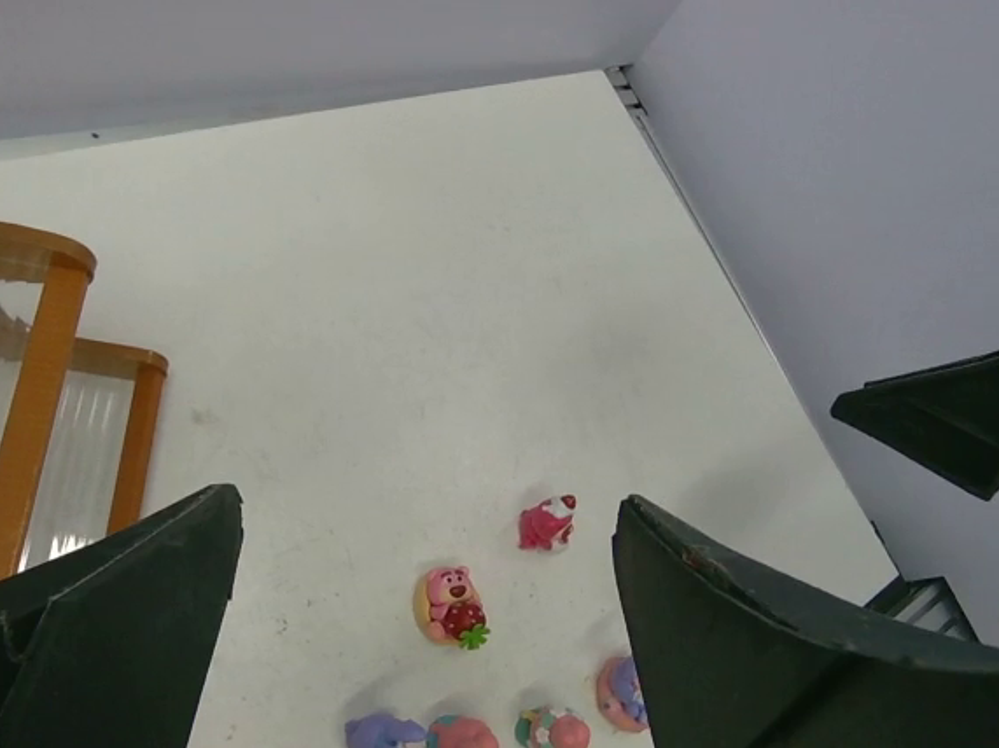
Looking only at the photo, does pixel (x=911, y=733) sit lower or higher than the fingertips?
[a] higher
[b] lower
[b]
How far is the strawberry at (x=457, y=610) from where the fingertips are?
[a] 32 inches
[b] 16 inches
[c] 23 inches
[b]
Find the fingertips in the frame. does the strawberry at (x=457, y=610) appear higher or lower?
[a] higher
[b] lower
[b]
